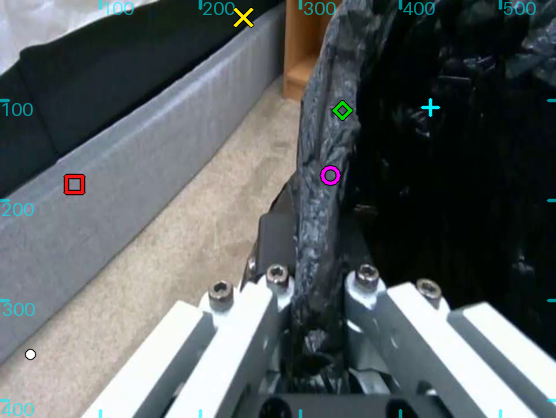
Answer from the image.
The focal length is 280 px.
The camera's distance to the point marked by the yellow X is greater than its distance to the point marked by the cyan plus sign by 65.3 cm.
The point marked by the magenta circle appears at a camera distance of 10.6 cm.
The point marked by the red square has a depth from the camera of 47.4 cm.
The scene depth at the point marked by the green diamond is 11.1 cm.
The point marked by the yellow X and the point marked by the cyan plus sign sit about 77.5 cm from each other.
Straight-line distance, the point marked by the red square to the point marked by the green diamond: 51.9 cm.
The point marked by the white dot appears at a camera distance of 46.5 cm.
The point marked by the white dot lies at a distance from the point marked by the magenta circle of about 59.5 cm.
